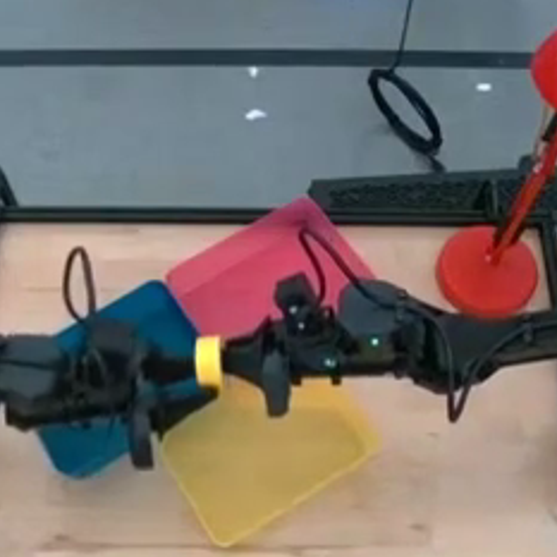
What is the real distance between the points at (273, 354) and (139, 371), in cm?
15.2
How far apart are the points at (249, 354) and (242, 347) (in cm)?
1.1
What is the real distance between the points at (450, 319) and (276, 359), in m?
0.185
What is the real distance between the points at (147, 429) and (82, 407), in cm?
8.9
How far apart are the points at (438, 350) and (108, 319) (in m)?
0.329
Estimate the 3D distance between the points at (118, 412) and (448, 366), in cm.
33.2
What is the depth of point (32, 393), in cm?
68.7
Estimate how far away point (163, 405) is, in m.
0.757
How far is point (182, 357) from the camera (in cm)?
80.9
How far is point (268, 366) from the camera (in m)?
0.725
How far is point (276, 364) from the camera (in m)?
0.725
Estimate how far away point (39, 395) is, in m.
0.701
